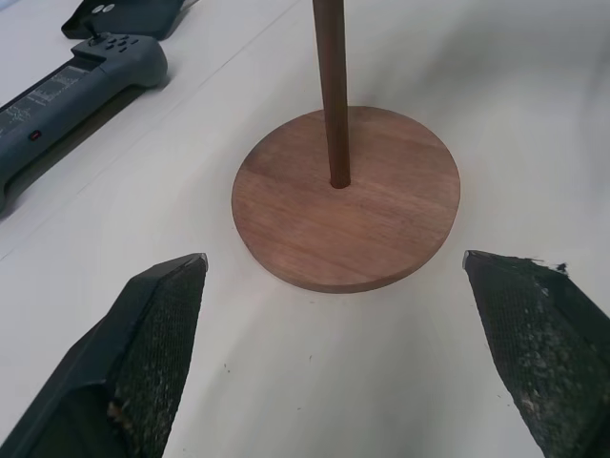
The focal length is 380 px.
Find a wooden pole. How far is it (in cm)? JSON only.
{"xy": [329, 13], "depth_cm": 14.0}
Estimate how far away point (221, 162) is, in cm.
27.2
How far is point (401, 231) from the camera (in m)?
0.204
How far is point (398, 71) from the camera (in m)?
0.294
